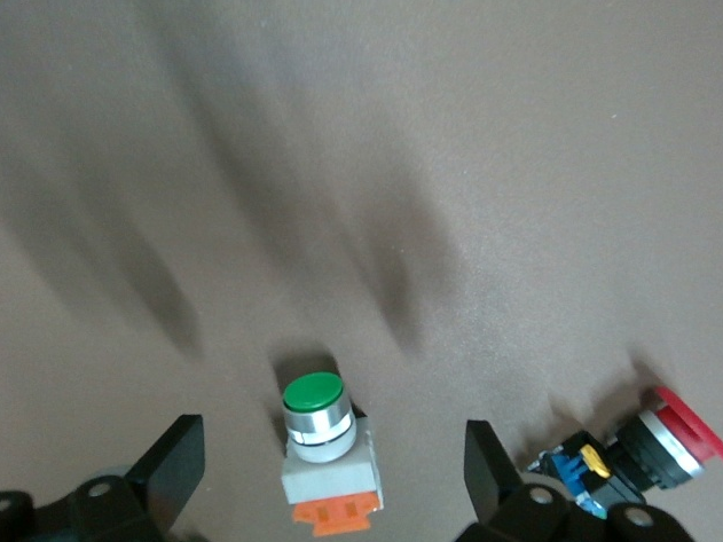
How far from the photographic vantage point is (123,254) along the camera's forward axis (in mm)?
171

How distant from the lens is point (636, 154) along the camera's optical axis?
0.16 meters

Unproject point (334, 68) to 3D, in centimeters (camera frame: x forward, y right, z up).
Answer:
(15.2, -0.9, 6.9)

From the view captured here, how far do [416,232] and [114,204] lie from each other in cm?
11.4

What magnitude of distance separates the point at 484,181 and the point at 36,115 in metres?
0.16

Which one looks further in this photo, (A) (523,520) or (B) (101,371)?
(B) (101,371)

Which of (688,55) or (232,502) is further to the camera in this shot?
(232,502)

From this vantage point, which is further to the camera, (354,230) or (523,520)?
(354,230)

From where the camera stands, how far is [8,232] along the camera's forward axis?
167 mm

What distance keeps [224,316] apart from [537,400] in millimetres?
143

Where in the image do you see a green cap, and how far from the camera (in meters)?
(313,392), 0.174 meters

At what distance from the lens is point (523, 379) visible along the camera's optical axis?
195 mm

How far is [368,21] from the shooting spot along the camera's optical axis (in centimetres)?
14.8

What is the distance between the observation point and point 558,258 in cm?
17.7

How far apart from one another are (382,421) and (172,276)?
0.11 m

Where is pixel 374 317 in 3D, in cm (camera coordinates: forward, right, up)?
(18.3, 0.5, -1.9)

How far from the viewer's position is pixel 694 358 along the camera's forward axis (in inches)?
7.62

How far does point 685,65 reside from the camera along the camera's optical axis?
0.15 metres
